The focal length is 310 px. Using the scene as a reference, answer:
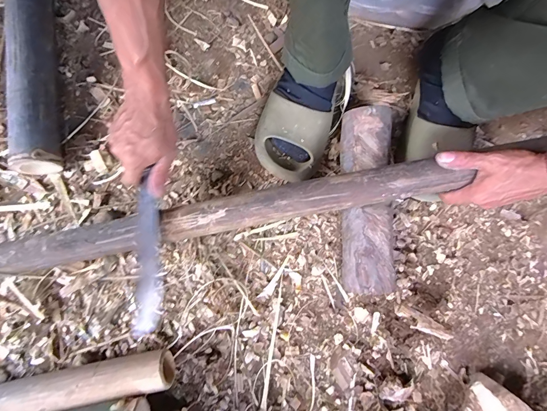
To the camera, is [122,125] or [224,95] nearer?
[122,125]

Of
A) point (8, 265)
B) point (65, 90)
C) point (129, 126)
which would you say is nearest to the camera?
point (129, 126)

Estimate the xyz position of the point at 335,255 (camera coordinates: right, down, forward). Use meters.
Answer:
(0.096, 0.076, 0.478)

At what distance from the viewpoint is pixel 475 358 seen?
0.454m

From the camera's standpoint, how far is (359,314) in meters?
0.473

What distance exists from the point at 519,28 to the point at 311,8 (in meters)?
0.230

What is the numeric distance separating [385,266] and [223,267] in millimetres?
236

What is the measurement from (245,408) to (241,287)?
0.168 metres

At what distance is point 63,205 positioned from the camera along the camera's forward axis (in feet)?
1.642

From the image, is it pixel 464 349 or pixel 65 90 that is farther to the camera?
pixel 65 90

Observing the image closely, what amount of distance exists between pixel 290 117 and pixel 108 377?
429 millimetres

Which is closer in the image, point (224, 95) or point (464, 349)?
point (464, 349)

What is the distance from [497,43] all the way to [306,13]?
238 millimetres

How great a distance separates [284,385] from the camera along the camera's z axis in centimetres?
44.7

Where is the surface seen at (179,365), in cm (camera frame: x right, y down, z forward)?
(-13.7, 23.4, 45.0)

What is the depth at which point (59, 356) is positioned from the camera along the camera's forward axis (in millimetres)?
438

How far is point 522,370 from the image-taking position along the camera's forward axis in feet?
1.468

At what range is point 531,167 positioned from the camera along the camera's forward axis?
14.05 inches

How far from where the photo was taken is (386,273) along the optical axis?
429 millimetres

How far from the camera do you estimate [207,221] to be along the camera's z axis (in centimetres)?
41.9

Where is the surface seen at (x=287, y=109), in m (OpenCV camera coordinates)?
(0.021, -0.146, 0.471)

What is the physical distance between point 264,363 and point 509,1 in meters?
0.542

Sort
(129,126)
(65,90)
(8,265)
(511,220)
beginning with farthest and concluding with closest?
(65,90) > (511,220) > (8,265) > (129,126)
